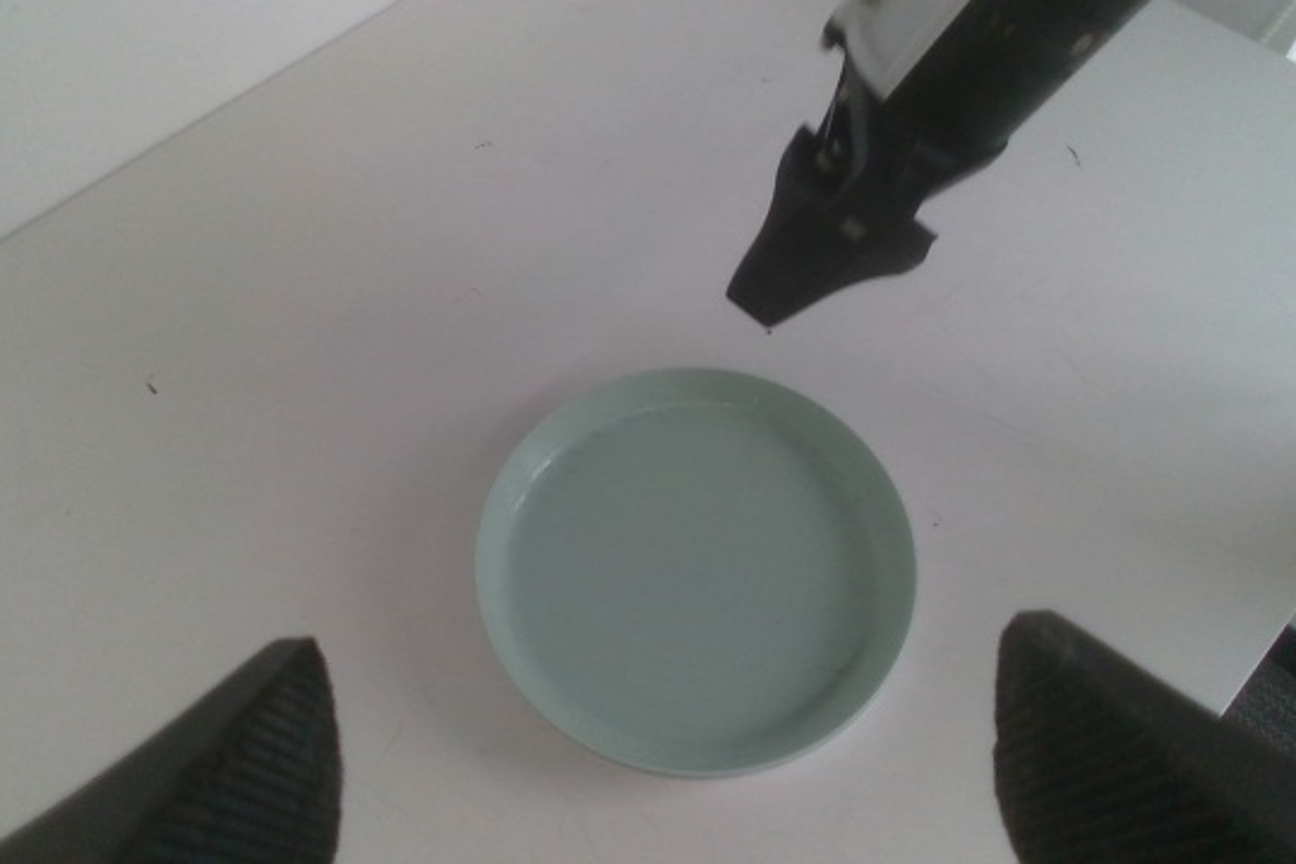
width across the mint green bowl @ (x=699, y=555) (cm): 18.6
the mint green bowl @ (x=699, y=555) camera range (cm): 49.2
